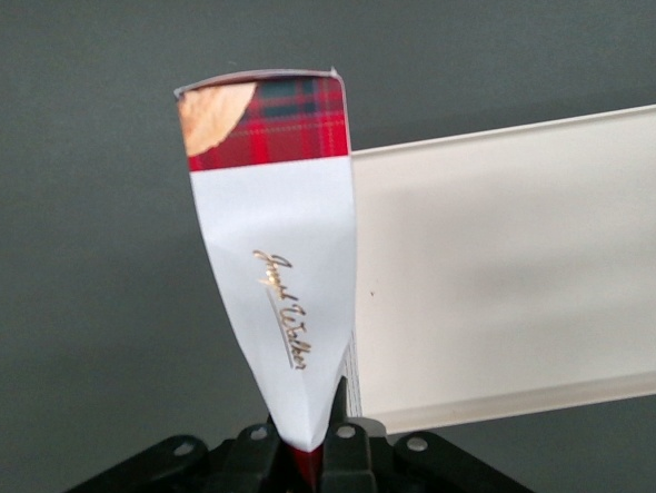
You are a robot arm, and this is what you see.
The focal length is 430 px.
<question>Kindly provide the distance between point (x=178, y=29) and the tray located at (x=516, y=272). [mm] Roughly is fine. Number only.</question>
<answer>371</answer>
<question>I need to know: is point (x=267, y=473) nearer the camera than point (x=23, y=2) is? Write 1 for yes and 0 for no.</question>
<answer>1</answer>
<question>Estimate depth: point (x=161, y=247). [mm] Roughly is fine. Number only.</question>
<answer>404</answer>
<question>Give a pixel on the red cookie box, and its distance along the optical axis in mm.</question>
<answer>(x=278, y=284), 107mm</answer>
